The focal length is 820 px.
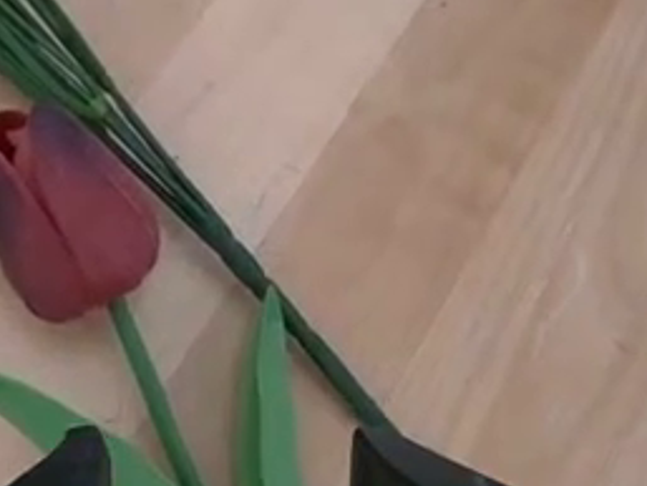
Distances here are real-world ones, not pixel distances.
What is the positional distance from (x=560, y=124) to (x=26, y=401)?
16.5 cm

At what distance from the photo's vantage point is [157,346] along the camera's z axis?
0.193m

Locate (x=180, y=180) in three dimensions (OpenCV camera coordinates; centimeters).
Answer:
(-3.6, -1.6, 20.3)

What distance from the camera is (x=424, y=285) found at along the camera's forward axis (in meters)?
0.220

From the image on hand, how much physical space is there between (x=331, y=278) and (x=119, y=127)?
0.214 feet

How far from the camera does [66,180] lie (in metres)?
0.161

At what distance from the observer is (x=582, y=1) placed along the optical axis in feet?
0.872

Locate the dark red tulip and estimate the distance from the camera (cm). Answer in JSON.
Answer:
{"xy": [64, 212], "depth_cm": 16.0}

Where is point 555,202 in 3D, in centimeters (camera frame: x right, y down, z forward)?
(6.1, -1.0, 24.1)

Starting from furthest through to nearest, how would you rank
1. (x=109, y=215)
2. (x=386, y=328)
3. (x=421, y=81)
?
(x=421, y=81)
(x=386, y=328)
(x=109, y=215)

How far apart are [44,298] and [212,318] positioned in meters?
0.047

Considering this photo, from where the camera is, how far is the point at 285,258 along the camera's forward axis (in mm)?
211

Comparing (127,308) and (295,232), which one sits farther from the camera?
(295,232)

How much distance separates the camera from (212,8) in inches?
8.94

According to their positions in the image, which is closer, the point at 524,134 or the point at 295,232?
the point at 295,232

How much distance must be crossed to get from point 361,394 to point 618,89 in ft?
0.398

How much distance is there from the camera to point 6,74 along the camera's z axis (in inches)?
7.77

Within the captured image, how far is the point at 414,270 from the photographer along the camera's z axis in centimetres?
22.1
